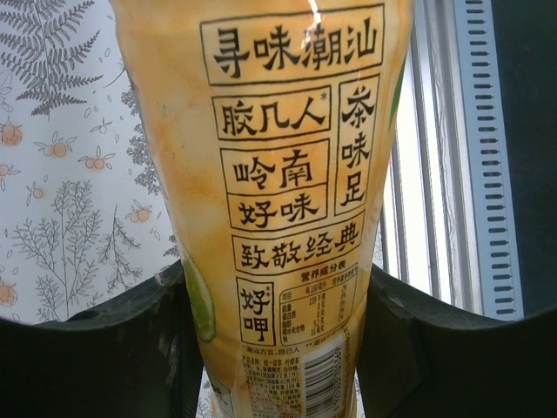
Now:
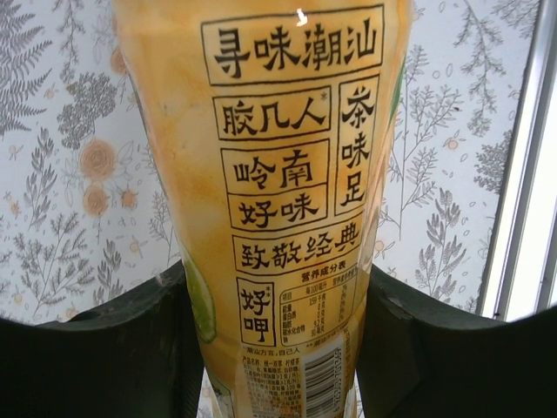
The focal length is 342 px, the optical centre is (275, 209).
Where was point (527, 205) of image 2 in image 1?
[402, 204]
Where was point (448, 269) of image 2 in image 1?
hidden
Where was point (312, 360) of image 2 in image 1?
moved
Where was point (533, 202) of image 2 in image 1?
[406, 201]
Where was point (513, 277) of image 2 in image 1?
[407, 269]
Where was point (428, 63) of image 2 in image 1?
hidden
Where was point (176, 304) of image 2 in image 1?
on the gripper
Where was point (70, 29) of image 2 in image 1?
out of view
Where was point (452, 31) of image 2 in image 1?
hidden
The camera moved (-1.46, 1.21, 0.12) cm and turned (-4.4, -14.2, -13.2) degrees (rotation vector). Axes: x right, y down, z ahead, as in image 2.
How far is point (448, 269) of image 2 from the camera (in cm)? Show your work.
In image 1: hidden, so can't triangulate
Estimated depth: about 29.1 cm
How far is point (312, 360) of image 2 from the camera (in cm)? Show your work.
In image 1: it moved, so can't triangulate
Estimated depth: about 8.3 cm
